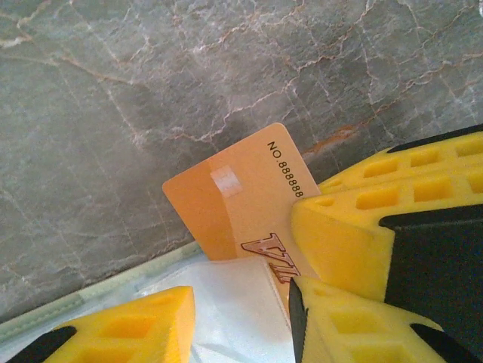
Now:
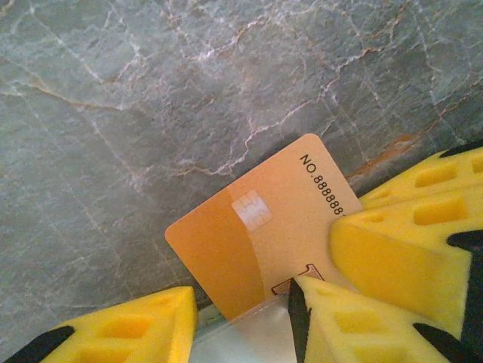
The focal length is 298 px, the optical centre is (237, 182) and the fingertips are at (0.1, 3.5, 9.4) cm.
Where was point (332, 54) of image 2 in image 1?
[295, 57]
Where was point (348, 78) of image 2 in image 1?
[306, 77]
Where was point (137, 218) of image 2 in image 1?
[136, 169]
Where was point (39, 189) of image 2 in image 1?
[62, 138]
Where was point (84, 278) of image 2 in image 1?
[89, 213]
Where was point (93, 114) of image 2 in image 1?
[110, 85]
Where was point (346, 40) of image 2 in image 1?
[306, 48]
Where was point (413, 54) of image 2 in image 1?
[357, 64]
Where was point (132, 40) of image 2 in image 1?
[144, 32]
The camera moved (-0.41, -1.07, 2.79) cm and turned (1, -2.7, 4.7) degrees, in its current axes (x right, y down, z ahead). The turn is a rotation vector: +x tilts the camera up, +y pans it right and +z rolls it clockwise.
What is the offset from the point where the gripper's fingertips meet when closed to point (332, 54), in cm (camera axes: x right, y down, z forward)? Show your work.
In image 1: (295, 57)
Lens distortion: small
Corrected for the turn = (295, 57) rotated by (-1, 2.7, -4.7) degrees = (299, 57)
Shift in x = 299 − 332 = -33 px
Pixels from centre = 299 − 237 = 62 px
Depth = (focal length × move right − pixels from centre × move ahead) / shift = (298 × (-0.41) − 62 × 2.79) / (-33) = (-122.18 − 172.98) / (-33) = -295.16 / (-33) = 8.9 cm
Right of the camera = (x − centre x) × depth / focal length = (332 − 237) × 8.9 / 298 = 2.8 cm
Down from the camera = (y − centre y) × depth / focal length = (54 − 182) × 8.9 / 298 = -3.8 cm
From the fingertips = (right, down, depth) − fingertips = (2.8, -3.8, 8.9) − (0.1, 3.5, 9.4) = (2.7, -7.3, -0.5) cm
Would the fingertips close on that exact spot? no
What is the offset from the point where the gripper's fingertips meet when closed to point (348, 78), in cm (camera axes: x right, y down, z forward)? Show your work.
In image 1: (306, 77)
Lens distortion: small
Corrected for the turn = (306, 77) rotated by (-1, 2.7, -4.7) degrees = (312, 76)
Shift in x = 312 − 348 = -36 px
Pixels from centre = 312 − 237 = 75 px
Depth = (focal length × move right − pixels from centre × move ahead) / shift = (298 × (-0.41) − 75 × 2.79) / (-36) = (-122.18 − 209.25) / (-36) = -331.43 / (-36) = 9.2 cm
Right of the camera = (x − centre x) × depth / focal length = (348 − 237) × 9.2 / 298 = 3.4 cm
Down from the camera = (y − centre y) × depth / focal length = (78 − 182) × 9.2 / 298 = -3.2 cm
From the fingertips = (right, down, depth) − fingertips = (3.4, -3.2, 9.2) − (0.1, 3.5, 9.4) = (3.3, -6.7, -0.2) cm
Would the fingertips close on that exact spot? no
